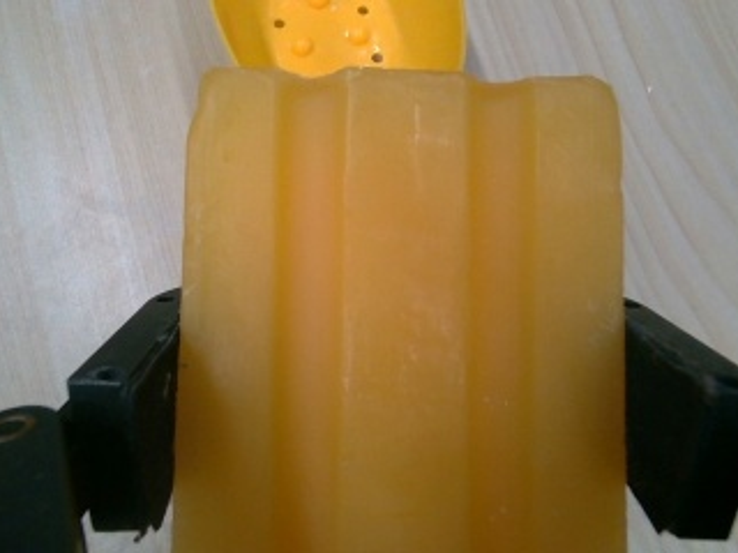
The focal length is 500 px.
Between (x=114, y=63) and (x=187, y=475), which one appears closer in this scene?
(x=187, y=475)

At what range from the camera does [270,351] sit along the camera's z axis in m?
0.074

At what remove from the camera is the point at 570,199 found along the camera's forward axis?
0.077 metres

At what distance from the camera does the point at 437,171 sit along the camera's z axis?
75 millimetres

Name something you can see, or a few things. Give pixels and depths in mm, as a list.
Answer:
- orange ribbed cup [400, 312]: 73 mm

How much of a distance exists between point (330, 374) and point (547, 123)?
5.0cm

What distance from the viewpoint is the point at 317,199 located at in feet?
0.244

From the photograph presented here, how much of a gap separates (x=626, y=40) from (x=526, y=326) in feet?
0.679

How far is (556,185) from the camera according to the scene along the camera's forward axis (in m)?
0.077

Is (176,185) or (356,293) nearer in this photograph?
(356,293)

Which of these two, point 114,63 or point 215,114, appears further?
point 114,63

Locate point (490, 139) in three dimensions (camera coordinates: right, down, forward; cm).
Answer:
(1.8, -2.1, 7.8)

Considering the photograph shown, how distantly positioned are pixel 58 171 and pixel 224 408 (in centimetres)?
16.6

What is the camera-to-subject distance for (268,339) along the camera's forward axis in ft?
0.242

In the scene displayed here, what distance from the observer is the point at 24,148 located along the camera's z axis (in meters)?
0.190

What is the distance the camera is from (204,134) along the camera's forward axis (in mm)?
75

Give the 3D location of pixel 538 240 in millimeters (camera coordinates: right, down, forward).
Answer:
(25, -5, 76)

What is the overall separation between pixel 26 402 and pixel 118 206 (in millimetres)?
80
